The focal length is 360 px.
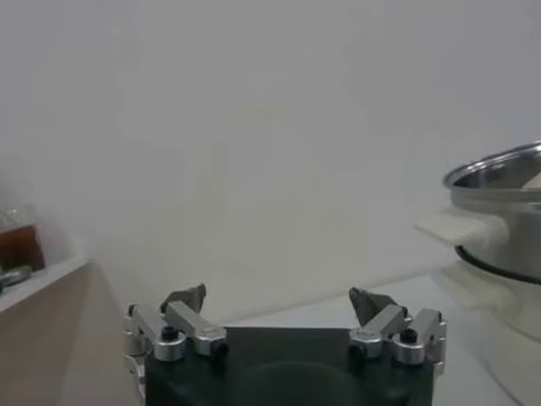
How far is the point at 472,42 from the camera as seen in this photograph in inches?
24.72

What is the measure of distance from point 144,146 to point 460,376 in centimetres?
60.4

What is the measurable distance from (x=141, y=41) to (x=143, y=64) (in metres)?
0.040

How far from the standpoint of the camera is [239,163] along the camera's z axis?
26.55 inches

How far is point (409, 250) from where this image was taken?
0.690 meters

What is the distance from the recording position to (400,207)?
678 mm

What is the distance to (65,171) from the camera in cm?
68.8

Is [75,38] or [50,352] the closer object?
[75,38]

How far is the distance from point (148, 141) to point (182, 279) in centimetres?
27.5

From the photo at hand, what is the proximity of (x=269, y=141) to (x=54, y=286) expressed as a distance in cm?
52.5

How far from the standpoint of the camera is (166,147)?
0.673 metres

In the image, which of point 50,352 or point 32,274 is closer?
point 32,274

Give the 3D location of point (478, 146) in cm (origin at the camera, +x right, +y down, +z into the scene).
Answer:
(37.6, -10.2, 65.6)

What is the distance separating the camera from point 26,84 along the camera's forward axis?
0.661 metres

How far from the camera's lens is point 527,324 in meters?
0.309

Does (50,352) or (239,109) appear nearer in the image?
(239,109)

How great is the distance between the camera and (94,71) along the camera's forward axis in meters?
0.654

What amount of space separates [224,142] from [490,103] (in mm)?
480

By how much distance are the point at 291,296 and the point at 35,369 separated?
57.8cm

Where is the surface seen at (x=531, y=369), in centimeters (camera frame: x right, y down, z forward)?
(23.1, 14.7, 32.1)

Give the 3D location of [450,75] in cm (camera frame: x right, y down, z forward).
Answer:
(31.5, -22.3, 63.8)
